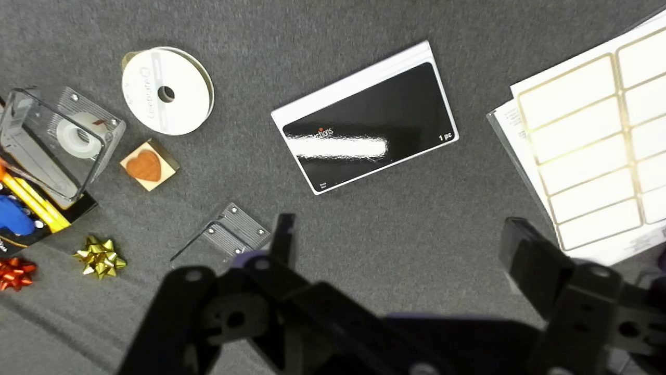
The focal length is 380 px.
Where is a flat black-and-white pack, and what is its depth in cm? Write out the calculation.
Location: (367, 119)
Opposite edges: (293, 158), (444, 89)
Apparent size = sqrt((444 - 293)^2 + (158 - 89)^2) = 166 px
Physical size: about 20.2 cm
Distance from the camera = focal length * physical size / apparent size = 380 * 20.2 / 166 = 46.2 cm
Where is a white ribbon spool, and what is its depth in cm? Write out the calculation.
Location: (183, 107)
Opposite edges: (124, 100), (212, 82)
Apparent size = sqrt((212 - 124)^2 + (100 - 82)^2) = 90 px
Physical size: about 10.4 cm
Distance from the camera = focal length * physical size / apparent size = 380 * 10.4 / 90 = 43.9 cm
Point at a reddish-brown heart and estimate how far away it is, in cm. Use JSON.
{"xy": [144, 166], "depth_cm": 48.6}
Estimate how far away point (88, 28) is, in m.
0.43
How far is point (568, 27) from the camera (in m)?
0.42
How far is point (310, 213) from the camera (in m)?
0.54
